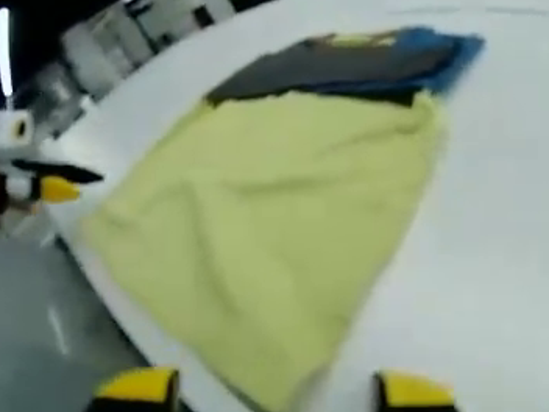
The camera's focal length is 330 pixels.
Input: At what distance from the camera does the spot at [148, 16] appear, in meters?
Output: 4.827
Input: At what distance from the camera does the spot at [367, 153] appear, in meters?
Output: 0.219
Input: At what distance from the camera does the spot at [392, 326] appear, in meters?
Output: 0.130
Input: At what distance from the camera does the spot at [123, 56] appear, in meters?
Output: 4.989
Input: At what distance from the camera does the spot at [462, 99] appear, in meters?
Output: 0.221
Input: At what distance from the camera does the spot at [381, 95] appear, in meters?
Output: 0.266
